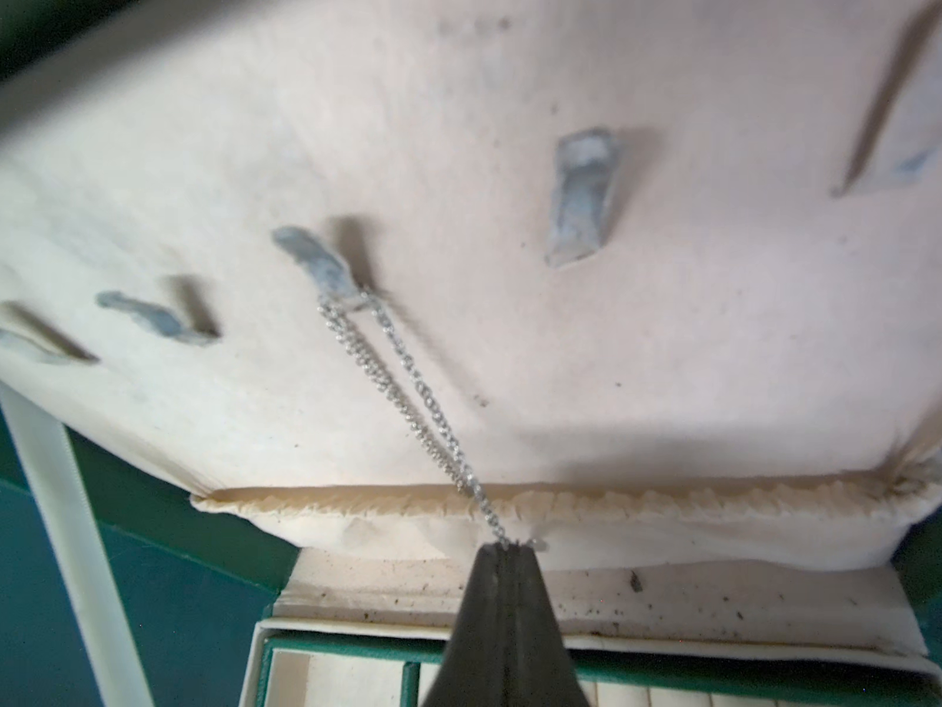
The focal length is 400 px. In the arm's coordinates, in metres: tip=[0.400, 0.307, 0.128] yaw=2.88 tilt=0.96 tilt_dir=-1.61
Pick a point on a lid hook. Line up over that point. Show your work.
Lid hook: pixel (318, 262)
Where the gripper would land: (542, 566)
Gap right in the picture: about -0.011 m
Gap up in the picture: about 0.043 m
Picture right, in the arm's axes = (cos(yaw), sin(yaw)) = (cos(2.88), sin(2.88)) = (-0.966, 0.259)
Picture up, in the arm's axes = (-sin(yaw), cos(yaw)) = (-0.259, -0.966)
Move = gap right * picture right + gap up * picture up = -0.011 * (-0.966, 0.259) + 0.043 * (-0.259, -0.966) = (-0.001, -0.044) m
Target = tip + move = (0.400, 0.307) + (-0.001, -0.044) = (0.399, 0.263) m
Length of the move = sqrt((-0.001)^2 + (-0.044)^2) = 0.044 m
Lined up to begin with (within 0.02 m)? 0.044 >= 0.02, so no
